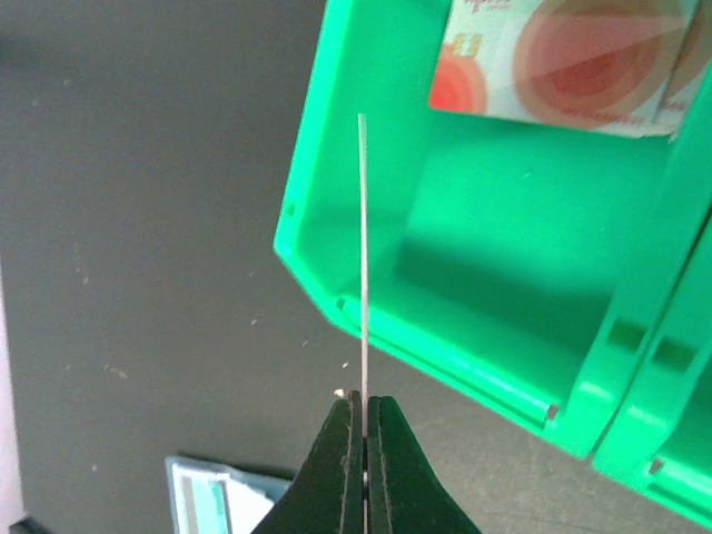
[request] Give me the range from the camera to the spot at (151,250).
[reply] It's 0.366m away.
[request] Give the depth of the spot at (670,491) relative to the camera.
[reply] Maybe 0.124m.
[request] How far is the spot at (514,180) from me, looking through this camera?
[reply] Roughly 0.186m from the viewpoint.
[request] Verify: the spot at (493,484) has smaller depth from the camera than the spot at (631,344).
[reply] no
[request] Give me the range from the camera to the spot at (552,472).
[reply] About 0.186m from the camera.
